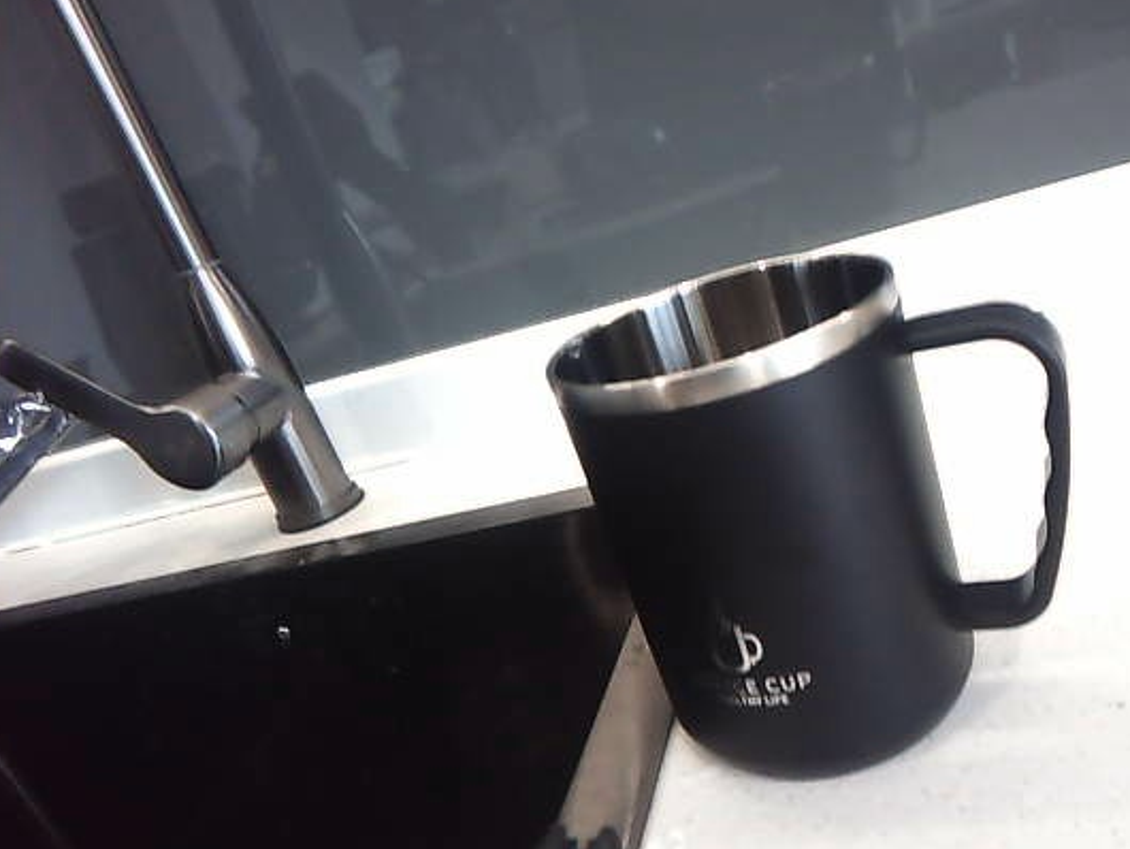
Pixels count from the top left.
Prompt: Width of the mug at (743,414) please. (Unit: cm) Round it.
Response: I'd estimate 11 centimeters.

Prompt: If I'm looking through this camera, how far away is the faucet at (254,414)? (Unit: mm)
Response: 482 millimeters, roughly.

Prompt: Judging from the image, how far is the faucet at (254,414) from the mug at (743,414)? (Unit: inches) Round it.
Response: approx 14 inches

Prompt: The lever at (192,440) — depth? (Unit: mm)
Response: The camera is 450 millimeters from the lever at (192,440).

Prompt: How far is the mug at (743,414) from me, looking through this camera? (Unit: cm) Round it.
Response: It's about 19 centimeters away.

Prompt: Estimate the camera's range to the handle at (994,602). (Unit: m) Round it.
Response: Maybe 0.23 meters.

